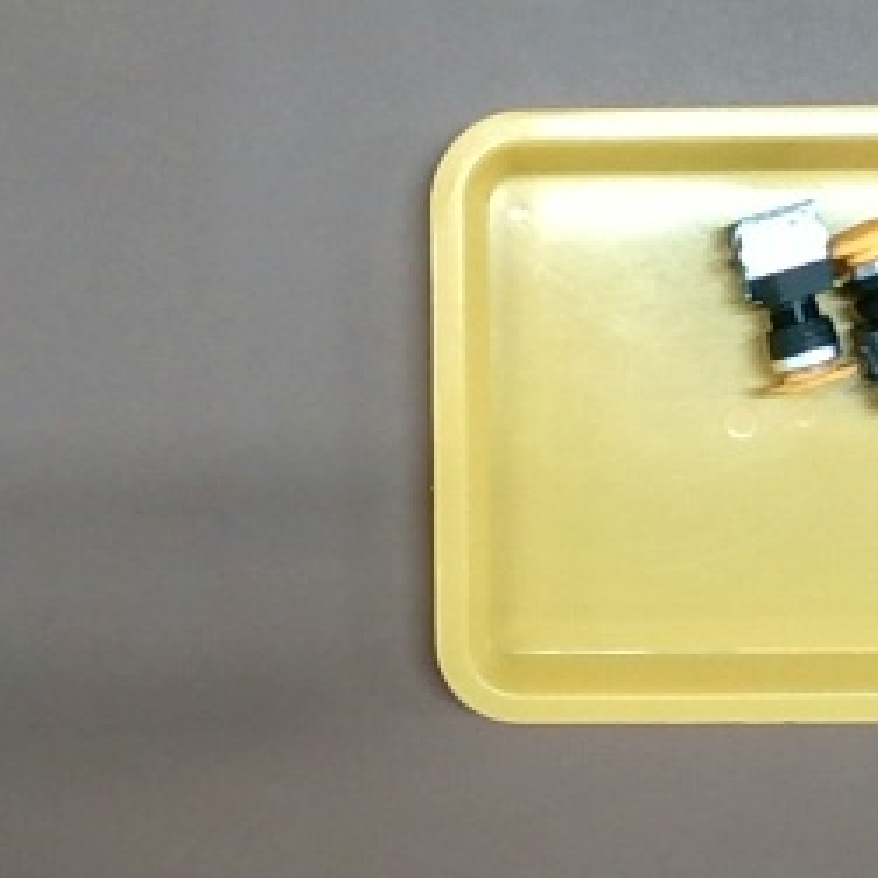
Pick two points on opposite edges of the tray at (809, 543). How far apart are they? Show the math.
Actual size ≈ 26.5 cm
Edges: (836, 106), (836, 722)
Size in pixels = 722 - 106 = 616 px
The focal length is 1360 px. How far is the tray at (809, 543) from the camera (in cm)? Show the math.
Distance = focal length × actual size / size in pixels = 1360 × 26.5 / 616 = 58.5 cm
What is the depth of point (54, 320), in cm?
60.8
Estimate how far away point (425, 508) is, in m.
0.62
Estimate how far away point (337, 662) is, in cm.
63.5
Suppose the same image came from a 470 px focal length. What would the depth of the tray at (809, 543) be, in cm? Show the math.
Distance = focal length × actual size / size in pixels = 470 × 26.5 / 616 = 20.2 cm
